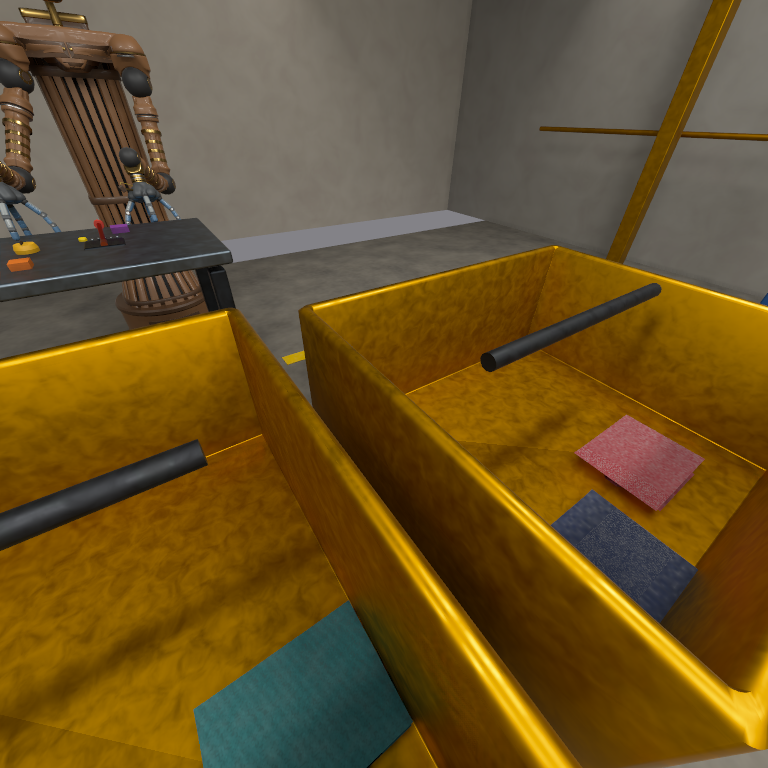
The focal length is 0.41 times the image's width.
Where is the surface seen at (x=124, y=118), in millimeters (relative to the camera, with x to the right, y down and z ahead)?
(-1423, -1456, 1866)

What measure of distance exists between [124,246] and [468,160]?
555.1 centimetres

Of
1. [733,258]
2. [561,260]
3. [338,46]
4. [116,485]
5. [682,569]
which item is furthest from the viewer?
[338,46]

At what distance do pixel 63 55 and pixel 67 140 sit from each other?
1.246ft

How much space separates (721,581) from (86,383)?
6.138ft

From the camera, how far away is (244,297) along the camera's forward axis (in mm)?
2992

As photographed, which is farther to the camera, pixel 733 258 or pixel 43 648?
pixel 733 258

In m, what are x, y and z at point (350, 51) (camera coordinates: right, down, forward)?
(-0.397, -3.940, 4.032)

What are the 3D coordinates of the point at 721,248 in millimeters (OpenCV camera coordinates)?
(3291, -1321, 3318)

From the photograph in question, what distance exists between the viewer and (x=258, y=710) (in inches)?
33.11

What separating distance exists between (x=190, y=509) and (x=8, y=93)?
2.015 meters

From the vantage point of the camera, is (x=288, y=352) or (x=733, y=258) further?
(x=733, y=258)

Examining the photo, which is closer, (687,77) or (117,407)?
(117,407)

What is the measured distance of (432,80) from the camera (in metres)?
4.731

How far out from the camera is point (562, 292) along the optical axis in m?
2.022

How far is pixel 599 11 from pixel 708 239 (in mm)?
2588

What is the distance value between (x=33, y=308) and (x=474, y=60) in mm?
5980

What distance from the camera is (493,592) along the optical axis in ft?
2.552

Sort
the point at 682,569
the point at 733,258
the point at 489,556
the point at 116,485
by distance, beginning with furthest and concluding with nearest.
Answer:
the point at 733,258 > the point at 682,569 > the point at 489,556 > the point at 116,485

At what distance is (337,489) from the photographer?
28.54 inches

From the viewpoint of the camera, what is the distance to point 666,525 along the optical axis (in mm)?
1302

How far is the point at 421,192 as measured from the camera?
5.556 meters

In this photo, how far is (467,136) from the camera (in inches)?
205.17
